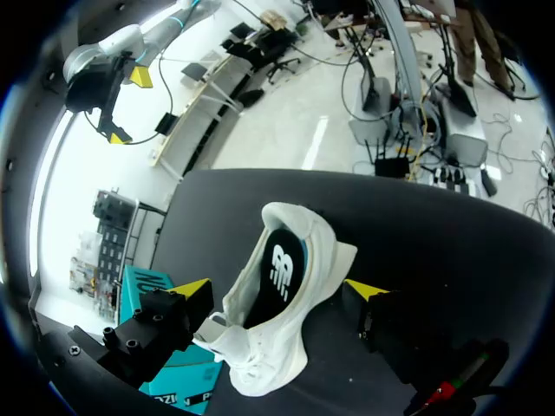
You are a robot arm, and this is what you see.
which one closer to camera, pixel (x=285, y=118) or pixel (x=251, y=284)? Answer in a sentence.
Of pixel (x=251, y=284) and pixel (x=285, y=118), the one nearer the lens is pixel (x=251, y=284).
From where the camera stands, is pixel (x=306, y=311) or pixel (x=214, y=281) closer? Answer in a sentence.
Of pixel (x=306, y=311) and pixel (x=214, y=281), the shallower in depth is pixel (x=306, y=311).
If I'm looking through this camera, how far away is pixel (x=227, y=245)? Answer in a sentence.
Pixel (x=227, y=245) sits 36.9 centimeters from the camera.
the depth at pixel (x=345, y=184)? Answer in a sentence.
In this image, the depth of pixel (x=345, y=184) is roughly 25.6 centimeters.
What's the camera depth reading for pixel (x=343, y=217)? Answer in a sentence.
The distance from the camera to pixel (x=343, y=217) is 24.1 centimeters.
